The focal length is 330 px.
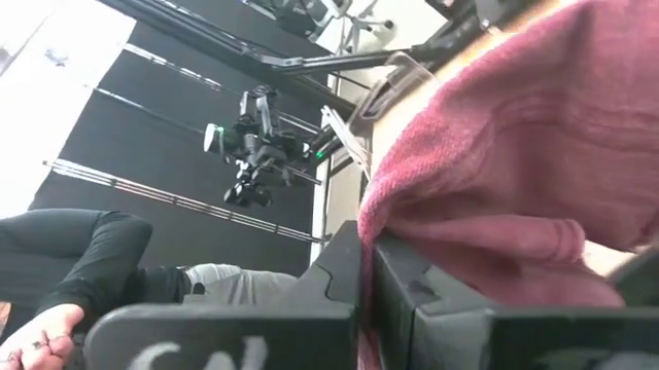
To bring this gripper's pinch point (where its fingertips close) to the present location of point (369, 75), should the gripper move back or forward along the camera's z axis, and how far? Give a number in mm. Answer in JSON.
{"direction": "forward", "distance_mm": 595}

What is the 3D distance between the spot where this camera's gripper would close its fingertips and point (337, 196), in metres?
2.730

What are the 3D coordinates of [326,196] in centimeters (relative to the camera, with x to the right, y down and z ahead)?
(-1.2, 10.2, 297.0)

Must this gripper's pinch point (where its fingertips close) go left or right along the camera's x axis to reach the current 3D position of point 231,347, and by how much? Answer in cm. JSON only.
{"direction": "left", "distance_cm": 2.1}

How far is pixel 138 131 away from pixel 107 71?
18.45 inches

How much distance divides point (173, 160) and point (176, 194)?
0.244m

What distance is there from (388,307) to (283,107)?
323.0cm

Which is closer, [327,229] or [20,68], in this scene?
[20,68]

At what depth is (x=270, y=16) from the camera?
2.929 meters

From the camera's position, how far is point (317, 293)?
0.061m

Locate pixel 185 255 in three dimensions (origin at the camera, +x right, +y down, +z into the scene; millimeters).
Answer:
(-918, 453, 2139)

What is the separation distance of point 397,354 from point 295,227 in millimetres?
2638

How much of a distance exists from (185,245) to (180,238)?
0.052 meters

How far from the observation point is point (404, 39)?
251.8 cm

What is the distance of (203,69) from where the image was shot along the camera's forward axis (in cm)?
265.8

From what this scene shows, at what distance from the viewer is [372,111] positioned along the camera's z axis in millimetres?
716

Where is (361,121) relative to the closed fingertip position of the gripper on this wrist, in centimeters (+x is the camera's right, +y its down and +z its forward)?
(6.1, -15.5, 60.4)

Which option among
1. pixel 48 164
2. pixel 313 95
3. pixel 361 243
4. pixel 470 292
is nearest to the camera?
pixel 470 292

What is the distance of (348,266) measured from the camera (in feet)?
0.238

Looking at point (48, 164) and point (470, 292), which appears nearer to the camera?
point (470, 292)

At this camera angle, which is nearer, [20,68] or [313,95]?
[313,95]

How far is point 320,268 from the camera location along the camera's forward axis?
0.233 feet

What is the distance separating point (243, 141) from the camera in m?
0.793

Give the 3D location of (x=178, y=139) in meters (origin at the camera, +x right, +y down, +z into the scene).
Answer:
(-1.053, -0.325, 2.336)

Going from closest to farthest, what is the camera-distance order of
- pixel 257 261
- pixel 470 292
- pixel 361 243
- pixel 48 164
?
pixel 470 292 → pixel 361 243 → pixel 48 164 → pixel 257 261

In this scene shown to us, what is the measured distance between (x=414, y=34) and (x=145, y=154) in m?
2.052

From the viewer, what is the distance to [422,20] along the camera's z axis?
2.387 metres
